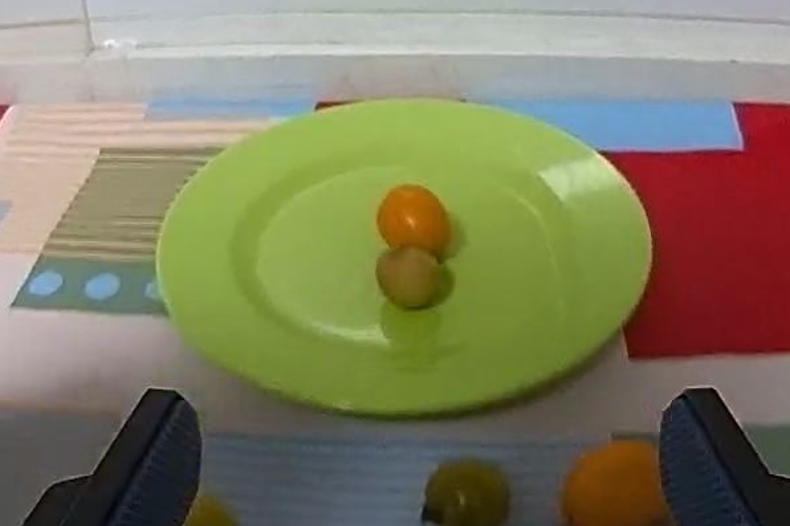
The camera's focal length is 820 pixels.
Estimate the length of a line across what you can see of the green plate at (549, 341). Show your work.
Physical size ≈ 21.5 cm
Edges: (155, 259), (651, 259)
Apparent size = 651 - 155 = 496 px
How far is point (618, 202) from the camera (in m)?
0.37
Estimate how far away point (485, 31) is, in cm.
46.4
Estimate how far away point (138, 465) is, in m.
0.09
